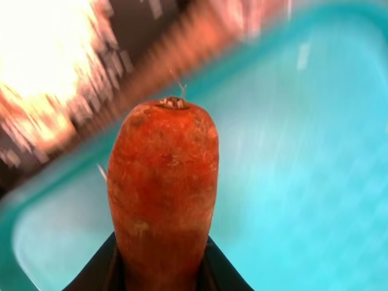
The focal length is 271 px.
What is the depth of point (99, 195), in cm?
17.8
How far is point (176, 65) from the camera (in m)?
0.165
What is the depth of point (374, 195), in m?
0.173
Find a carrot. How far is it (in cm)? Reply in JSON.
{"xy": [162, 182], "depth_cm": 6.5}
